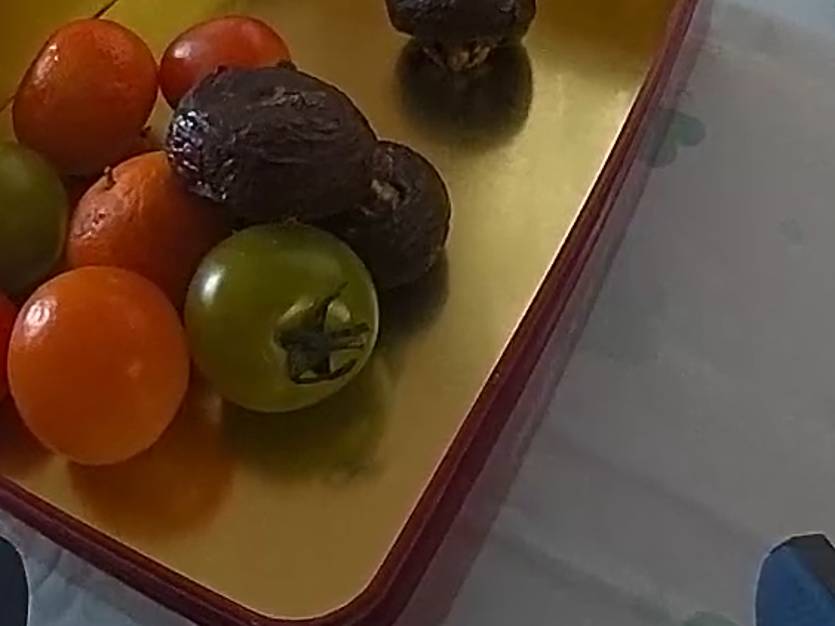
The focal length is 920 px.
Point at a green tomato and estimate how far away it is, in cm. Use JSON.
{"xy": [281, 300], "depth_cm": 16.4}
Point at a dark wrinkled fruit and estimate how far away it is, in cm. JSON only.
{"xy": [273, 147], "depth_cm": 17.1}
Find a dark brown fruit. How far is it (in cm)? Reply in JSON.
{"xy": [461, 6], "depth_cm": 22.9}
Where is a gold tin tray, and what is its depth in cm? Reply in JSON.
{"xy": [297, 534], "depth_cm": 16.8}
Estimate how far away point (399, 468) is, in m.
0.176
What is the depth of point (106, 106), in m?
0.208
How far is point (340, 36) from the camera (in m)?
0.259
